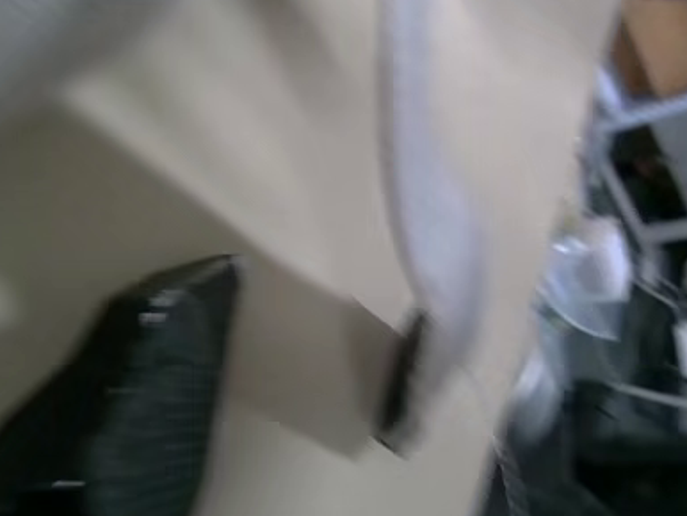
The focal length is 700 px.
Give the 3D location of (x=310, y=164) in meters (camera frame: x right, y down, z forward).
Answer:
(-0.006, -0.016, 0.121)

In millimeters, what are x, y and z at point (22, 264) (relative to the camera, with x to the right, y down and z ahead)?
(-38, 1, 85)

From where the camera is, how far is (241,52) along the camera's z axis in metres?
0.114

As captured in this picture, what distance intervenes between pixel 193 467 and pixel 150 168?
42mm

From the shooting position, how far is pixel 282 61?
4.77 inches

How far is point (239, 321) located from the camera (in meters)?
0.104

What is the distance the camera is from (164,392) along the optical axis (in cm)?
7.4

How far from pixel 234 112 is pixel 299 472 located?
56 mm

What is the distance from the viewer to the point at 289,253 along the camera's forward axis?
11.4cm

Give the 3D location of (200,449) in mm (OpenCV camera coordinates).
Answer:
(-16, 22, 82)

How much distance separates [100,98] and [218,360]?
38 millimetres

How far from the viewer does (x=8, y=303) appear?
0.274 feet

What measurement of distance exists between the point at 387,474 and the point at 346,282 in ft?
0.105

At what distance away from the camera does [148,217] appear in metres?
0.097

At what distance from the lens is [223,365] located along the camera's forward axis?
0.299 feet

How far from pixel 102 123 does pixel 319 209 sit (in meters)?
0.040

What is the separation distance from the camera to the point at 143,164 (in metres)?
0.098
